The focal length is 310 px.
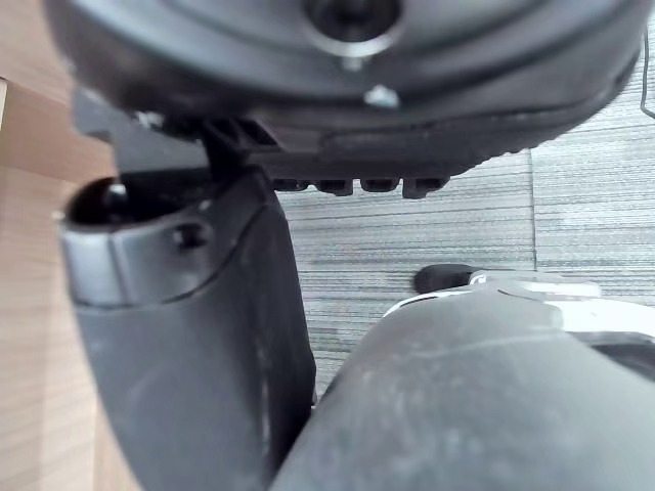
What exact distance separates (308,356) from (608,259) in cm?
64.0

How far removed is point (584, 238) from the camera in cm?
52.8

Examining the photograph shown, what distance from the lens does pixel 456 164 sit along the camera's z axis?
0.075m

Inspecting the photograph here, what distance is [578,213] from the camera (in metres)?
0.533

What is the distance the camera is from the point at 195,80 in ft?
0.133

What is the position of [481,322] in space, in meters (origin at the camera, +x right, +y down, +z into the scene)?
(0.034, 0.017, 0.071)

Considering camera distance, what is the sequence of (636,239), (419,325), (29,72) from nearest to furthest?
(419,325)
(29,72)
(636,239)

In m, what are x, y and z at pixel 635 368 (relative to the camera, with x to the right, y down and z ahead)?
(0.078, 0.031, 0.078)

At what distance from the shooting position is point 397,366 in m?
0.063

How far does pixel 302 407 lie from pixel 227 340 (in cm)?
2.9

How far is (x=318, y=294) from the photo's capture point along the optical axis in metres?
0.685

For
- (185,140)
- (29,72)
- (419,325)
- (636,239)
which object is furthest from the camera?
(636,239)

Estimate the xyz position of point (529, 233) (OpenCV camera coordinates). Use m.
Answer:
(0.350, -0.030, 0.555)

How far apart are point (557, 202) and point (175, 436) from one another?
657mm

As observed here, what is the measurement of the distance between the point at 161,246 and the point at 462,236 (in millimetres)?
612

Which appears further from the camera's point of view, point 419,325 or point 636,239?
point 636,239

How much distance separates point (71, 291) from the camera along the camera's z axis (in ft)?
0.146

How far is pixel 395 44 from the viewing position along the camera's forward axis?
4.0cm

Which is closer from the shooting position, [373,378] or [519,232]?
[373,378]

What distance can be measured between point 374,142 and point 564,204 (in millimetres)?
625

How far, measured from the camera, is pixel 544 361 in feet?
0.192
